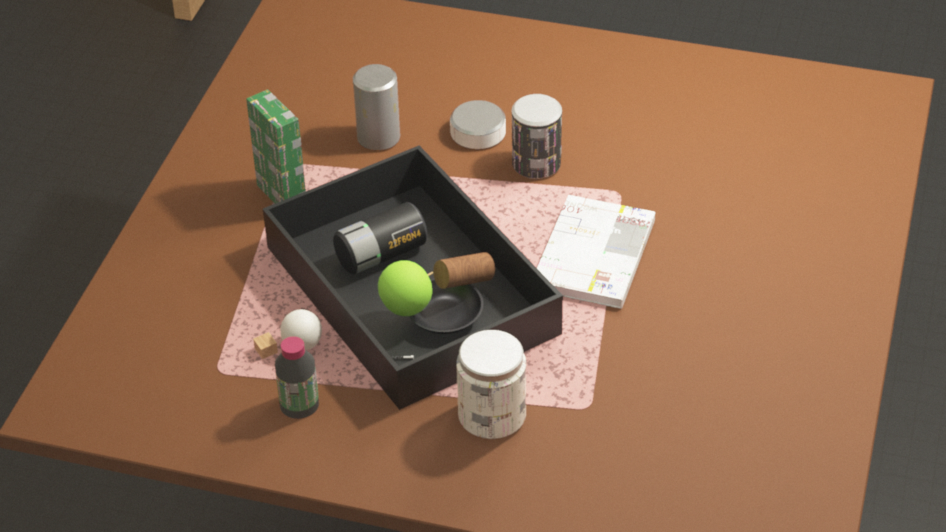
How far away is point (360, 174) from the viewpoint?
2.785 meters

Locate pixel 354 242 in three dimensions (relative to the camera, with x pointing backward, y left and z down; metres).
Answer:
(-2.687, 0.166, -0.033)

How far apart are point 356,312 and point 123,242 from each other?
0.381 m

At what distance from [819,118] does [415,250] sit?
687 millimetres

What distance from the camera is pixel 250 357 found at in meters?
2.618

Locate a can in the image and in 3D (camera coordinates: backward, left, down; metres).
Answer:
[380,238], at (-2.701, 0.131, -0.039)

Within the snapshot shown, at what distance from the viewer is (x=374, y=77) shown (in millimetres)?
2871

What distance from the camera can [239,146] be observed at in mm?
2950

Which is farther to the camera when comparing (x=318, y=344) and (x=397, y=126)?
(x=397, y=126)

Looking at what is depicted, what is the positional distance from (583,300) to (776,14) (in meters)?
1.713

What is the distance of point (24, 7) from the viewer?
14.033 ft

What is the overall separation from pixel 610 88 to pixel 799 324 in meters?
0.582

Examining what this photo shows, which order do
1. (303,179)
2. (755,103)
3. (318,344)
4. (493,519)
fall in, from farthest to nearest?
(755,103), (303,179), (318,344), (493,519)

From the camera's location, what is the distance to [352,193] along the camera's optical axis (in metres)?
2.800

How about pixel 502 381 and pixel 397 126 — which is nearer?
pixel 502 381

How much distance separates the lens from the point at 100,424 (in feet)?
8.313

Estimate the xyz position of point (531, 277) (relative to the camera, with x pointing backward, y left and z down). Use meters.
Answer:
(-2.641, -0.080, 0.016)

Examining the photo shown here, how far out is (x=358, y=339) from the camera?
8.460 feet
